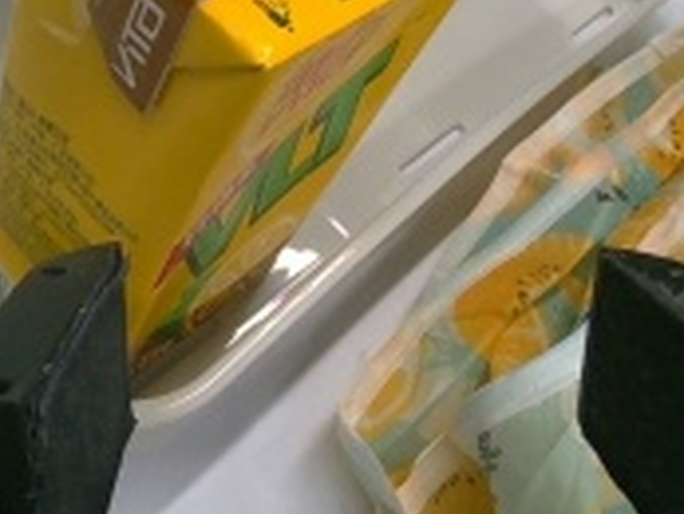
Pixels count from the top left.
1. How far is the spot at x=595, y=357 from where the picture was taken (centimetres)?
Its depth is about 10.3 centimetres.
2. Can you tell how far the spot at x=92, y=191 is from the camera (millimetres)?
Roughly 135 millimetres from the viewpoint.
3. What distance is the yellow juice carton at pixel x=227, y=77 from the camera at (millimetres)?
Approximately 109 millimetres.
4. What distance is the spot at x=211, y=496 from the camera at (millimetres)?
I'd estimate 187 millimetres.
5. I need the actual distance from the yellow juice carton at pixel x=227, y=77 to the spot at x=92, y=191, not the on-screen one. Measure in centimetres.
roughly 3.8 centimetres
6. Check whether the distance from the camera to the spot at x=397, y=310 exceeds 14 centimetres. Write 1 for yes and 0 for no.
1
